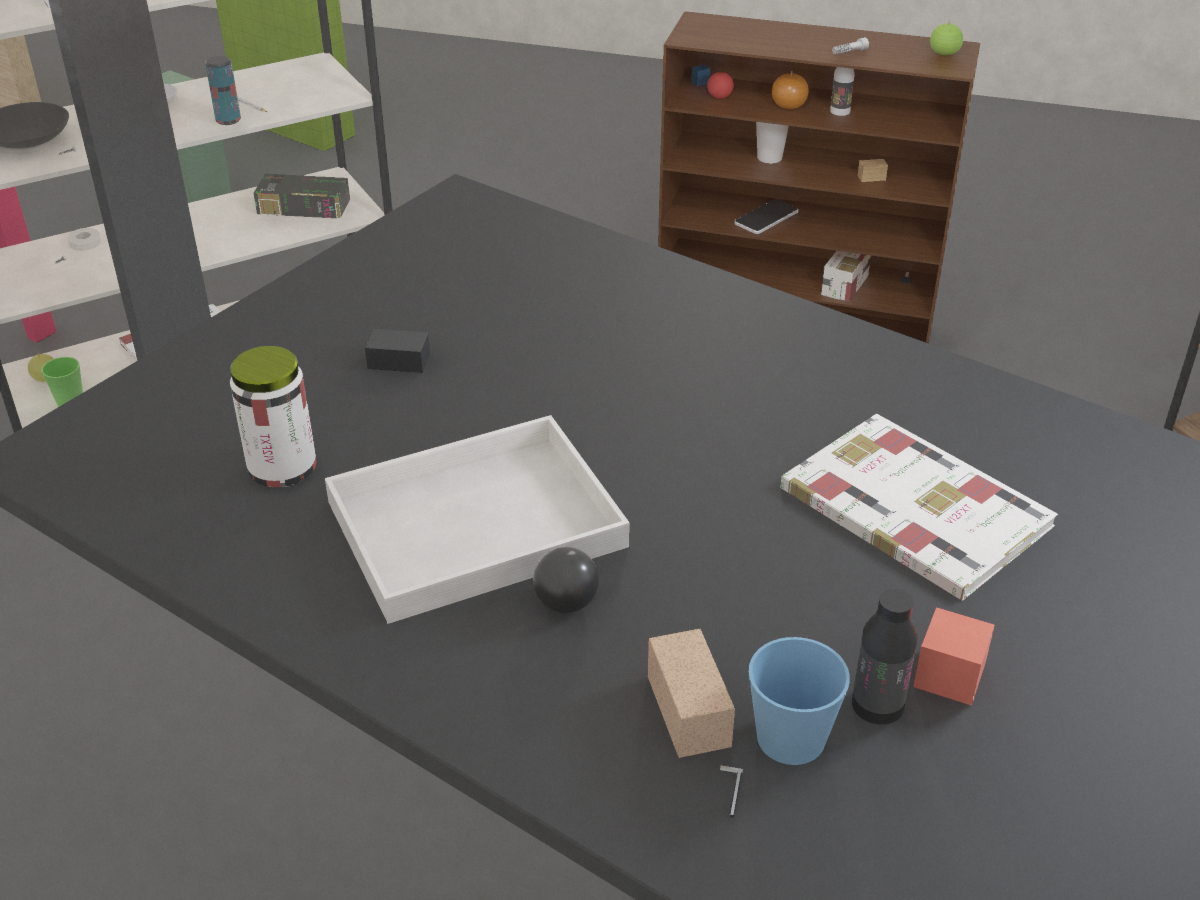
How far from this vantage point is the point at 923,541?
59.48 inches

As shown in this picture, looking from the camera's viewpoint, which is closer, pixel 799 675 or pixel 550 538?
pixel 799 675

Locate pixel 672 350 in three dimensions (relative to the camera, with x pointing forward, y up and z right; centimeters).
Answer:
(182.1, 12.7, 9.3)

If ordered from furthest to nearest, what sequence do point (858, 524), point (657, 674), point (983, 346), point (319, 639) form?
point (983, 346), point (858, 524), point (319, 639), point (657, 674)

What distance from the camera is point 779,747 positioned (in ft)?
4.21

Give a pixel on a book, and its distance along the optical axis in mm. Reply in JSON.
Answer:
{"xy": [919, 505], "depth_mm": 1556}

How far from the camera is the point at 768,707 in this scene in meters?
1.25

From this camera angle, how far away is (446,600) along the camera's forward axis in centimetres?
145.7

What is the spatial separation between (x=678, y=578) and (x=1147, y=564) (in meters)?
0.50

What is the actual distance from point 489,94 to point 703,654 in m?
3.46

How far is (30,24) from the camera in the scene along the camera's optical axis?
105.21 inches

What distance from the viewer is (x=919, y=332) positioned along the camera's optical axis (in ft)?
11.27

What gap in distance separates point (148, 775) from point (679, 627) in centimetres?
133.1

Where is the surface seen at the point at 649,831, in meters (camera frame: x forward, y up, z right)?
(1.242, -0.333, 0.043)

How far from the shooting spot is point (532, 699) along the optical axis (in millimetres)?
1361

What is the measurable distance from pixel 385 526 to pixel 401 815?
3.091 ft

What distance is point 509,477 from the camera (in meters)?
1.62

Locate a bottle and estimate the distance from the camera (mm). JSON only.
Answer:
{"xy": [885, 660], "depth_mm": 1284}

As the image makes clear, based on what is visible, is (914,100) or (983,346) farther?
(983,346)
